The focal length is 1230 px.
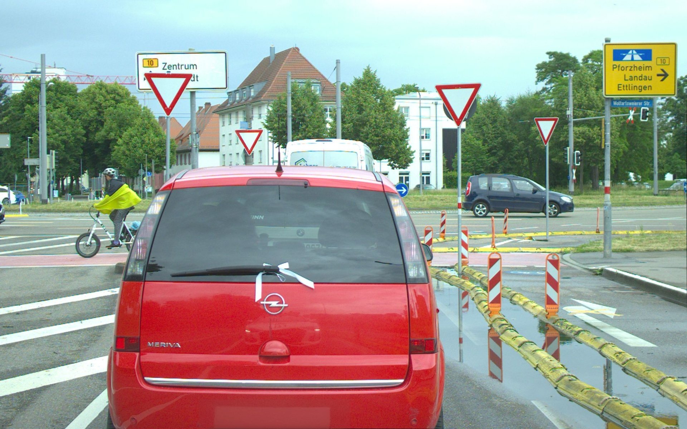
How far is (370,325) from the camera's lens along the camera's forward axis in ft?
18.5

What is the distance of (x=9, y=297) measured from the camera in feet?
55.5

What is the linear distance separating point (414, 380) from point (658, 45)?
20546mm

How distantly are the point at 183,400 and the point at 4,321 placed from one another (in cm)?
896

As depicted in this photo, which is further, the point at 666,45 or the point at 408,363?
the point at 666,45

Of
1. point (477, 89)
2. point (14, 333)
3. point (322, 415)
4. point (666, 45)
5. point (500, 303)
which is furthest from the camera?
point (666, 45)

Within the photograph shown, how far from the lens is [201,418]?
557 cm

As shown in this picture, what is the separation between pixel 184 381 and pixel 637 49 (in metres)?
20.8

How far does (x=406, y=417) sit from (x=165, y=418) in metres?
1.10

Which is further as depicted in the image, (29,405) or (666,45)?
(666,45)

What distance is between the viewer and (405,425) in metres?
5.63

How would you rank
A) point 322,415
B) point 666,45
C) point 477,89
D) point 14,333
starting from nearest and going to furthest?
point 322,415 → point 14,333 → point 477,89 → point 666,45

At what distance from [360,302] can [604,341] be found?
656cm

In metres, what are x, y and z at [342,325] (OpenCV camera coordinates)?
(0.00, 0.52, 5.61)

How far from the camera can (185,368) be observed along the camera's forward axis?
18.4 ft

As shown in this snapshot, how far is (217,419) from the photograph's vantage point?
5.46 meters

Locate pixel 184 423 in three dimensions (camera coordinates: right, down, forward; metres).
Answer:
(-0.71, 0.96, 5.58)

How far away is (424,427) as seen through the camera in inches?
223

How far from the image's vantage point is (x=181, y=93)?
20.7 m

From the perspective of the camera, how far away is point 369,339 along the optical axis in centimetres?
562

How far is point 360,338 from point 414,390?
0.35 m

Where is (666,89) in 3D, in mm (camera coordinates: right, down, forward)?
(6596, -2433, 24905)
